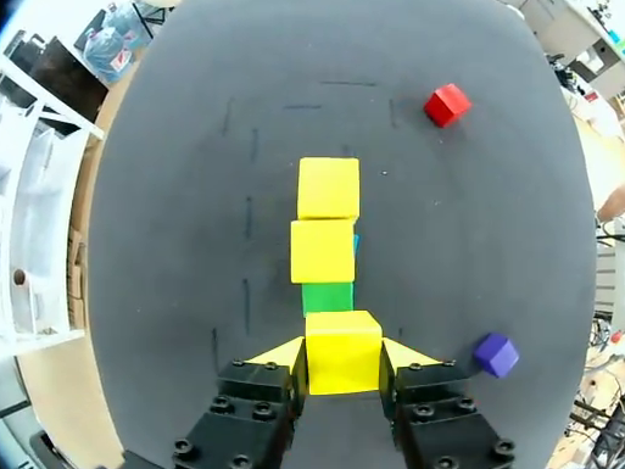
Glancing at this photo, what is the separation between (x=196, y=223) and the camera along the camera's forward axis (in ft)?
0.713

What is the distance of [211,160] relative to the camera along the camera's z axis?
0.225 m

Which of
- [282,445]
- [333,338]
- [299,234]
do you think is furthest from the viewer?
[299,234]

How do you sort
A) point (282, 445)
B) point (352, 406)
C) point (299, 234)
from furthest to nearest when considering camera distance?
point (352, 406) > point (299, 234) > point (282, 445)

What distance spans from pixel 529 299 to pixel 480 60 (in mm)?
316

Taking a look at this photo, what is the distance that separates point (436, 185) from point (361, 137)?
83 mm

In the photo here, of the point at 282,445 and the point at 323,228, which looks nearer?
the point at 282,445

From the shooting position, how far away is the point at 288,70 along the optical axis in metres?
0.235

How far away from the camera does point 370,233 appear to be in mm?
211

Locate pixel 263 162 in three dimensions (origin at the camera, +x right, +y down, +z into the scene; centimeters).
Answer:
(-4.5, -6.4, 22.2)

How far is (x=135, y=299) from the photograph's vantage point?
0.211 m

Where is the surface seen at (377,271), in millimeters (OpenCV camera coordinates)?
(53, 30, 206)

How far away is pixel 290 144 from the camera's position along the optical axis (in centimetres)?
22.3

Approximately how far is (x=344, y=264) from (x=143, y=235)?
211mm

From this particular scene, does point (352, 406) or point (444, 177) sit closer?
point (352, 406)

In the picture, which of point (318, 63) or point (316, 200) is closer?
point (316, 200)

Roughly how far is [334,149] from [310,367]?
183 mm

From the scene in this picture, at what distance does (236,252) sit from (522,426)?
403 mm

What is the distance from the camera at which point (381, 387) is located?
0.280ft

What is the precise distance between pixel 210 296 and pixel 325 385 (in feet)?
0.492

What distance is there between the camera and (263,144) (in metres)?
0.224

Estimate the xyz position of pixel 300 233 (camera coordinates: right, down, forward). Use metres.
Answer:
(-0.006, -0.001, 0.124)

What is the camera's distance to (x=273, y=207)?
216 mm
